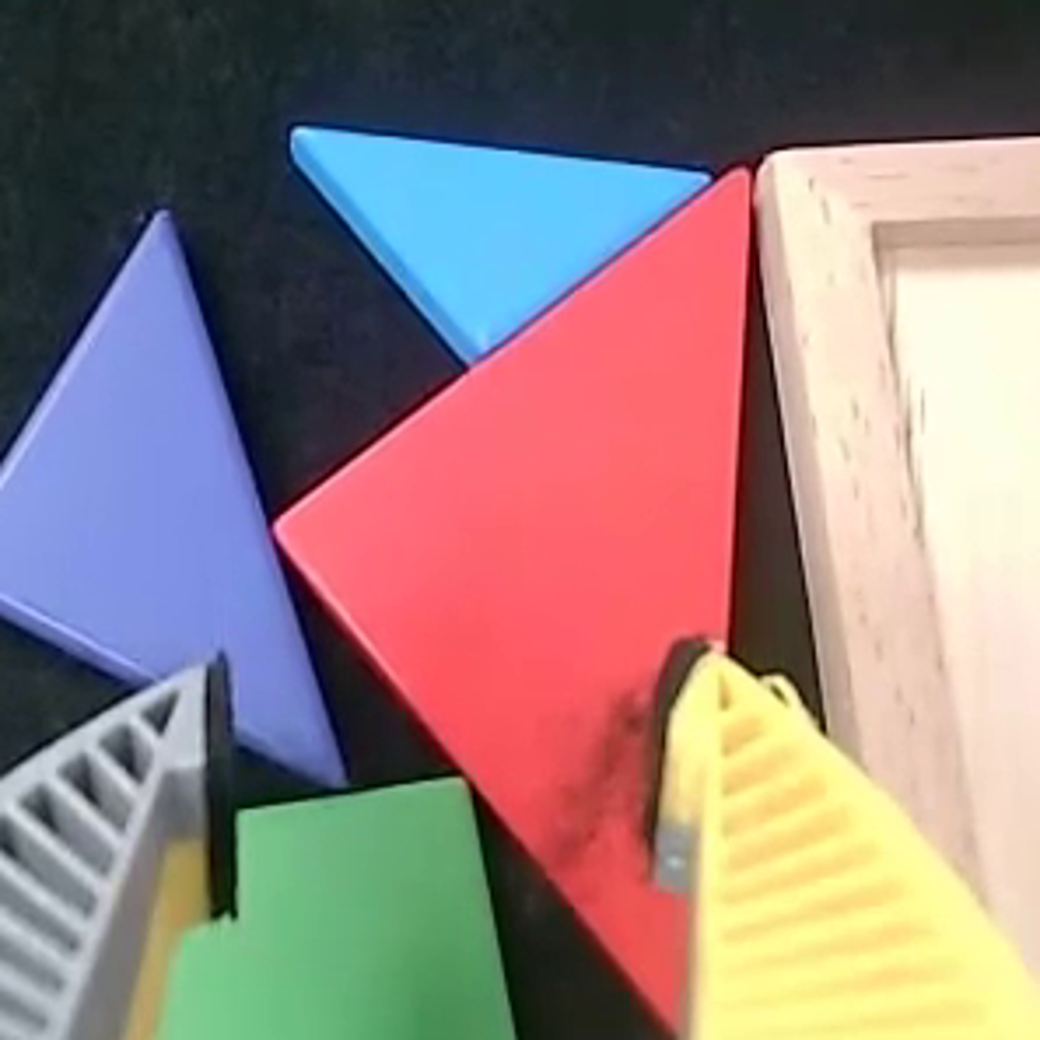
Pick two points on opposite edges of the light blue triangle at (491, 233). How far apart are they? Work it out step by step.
Real span ≈ 2.5 cm
Edge pixels: (478, 360), (501, 147)
Span in the image = sqrt((501 - 478)^2 + (360 - 147)^2) = 214 px
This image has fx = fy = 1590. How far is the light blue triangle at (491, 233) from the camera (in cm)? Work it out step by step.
Depth = focal length * real span / span in the image = 1590 * 2.5 / 214 = 18.6 cm
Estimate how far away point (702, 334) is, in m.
0.17
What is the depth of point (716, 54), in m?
0.19
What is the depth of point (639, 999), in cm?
16.1
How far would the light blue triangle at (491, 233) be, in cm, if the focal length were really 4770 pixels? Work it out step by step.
Depth = focal length * real span / span in the image = 4770 * 2.5 / 214 = 55.7 cm
